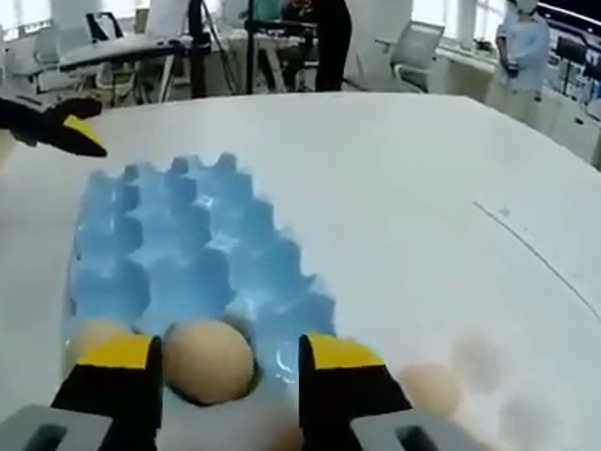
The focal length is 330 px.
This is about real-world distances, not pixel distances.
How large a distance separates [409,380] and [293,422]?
5.3 centimetres

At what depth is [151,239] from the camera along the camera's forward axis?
200mm

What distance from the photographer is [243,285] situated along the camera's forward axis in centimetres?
18.2

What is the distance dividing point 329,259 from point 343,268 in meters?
0.014

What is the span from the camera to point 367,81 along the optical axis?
2.091 m

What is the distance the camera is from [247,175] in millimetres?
279

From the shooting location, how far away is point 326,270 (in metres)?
0.248

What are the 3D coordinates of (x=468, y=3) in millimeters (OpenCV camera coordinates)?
(3423, -3834, 4494)

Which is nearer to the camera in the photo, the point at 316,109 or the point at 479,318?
the point at 479,318

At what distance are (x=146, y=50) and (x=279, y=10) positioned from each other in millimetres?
1333

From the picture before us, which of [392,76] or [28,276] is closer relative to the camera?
[28,276]

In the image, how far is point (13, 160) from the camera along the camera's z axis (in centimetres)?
32.1

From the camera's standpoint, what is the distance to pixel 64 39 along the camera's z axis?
2.598m

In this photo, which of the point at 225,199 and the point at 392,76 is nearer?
the point at 225,199

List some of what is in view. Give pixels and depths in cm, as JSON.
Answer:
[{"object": "light-blue moulded egg tray", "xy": [189, 253], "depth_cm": 20.1}, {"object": "desk", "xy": [474, 206], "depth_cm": 35.3}, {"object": "smooth tan egg", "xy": [209, 358], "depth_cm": 12.7}]

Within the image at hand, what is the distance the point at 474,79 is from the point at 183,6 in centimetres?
275.1

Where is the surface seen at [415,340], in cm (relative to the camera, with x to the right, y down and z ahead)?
(8.0, 7.7, 20.2)

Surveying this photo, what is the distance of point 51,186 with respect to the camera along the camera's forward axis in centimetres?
28.5
